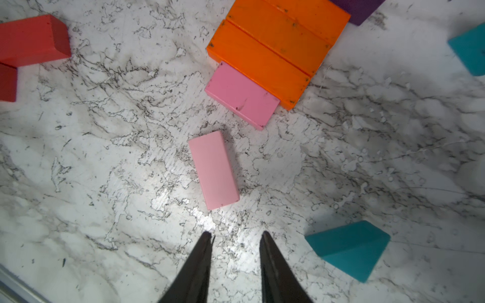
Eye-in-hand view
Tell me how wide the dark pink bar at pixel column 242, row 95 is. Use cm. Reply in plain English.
For the dark pink bar at pixel column 242, row 95, the width is 3 cm.
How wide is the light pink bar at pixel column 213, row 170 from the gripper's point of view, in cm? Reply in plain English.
The breadth of the light pink bar at pixel column 213, row 170 is about 3 cm.
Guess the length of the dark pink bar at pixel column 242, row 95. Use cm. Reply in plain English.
End to end, the dark pink bar at pixel column 242, row 95 spans about 6 cm.
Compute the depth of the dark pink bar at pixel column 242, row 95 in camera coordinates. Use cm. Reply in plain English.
The dark pink bar at pixel column 242, row 95 appears at a camera distance of 15 cm.
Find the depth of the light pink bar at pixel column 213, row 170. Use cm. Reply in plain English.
The light pink bar at pixel column 213, row 170 lies at roughly 15 cm from the camera.
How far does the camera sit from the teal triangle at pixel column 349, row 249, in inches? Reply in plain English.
The teal triangle at pixel column 349, row 249 appears at a camera distance of 5 in.
